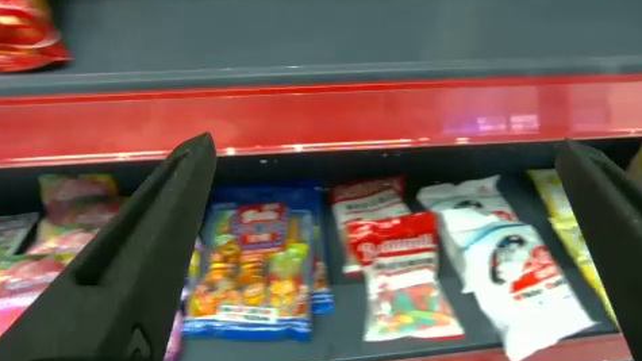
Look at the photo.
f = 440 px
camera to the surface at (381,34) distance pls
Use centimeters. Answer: The camera is 28.6 centimeters from the surface at (381,34).
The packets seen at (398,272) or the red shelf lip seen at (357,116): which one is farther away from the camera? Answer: It's the packets.
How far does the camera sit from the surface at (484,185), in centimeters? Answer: That's 67.8 centimeters.
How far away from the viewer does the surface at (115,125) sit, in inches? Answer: Approximately 10.2 inches.
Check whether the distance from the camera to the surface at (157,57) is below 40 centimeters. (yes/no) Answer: Yes.
